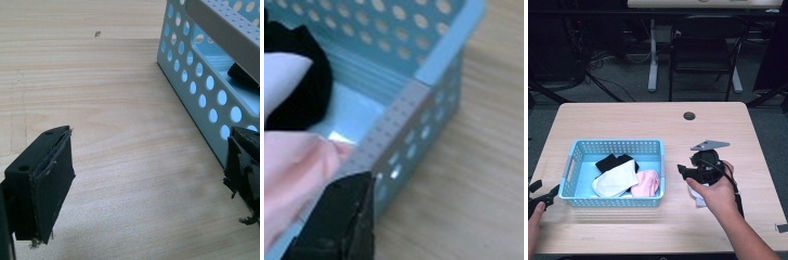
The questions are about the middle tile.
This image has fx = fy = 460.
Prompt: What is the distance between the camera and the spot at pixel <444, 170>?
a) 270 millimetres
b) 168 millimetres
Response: a

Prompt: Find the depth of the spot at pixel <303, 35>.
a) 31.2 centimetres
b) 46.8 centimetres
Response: a

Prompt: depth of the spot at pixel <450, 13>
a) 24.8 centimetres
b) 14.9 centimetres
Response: a

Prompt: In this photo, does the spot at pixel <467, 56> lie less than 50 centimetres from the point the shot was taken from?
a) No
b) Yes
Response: b

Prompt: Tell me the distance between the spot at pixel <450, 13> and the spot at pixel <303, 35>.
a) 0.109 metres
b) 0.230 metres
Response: a

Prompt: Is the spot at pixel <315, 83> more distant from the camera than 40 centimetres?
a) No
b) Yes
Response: a

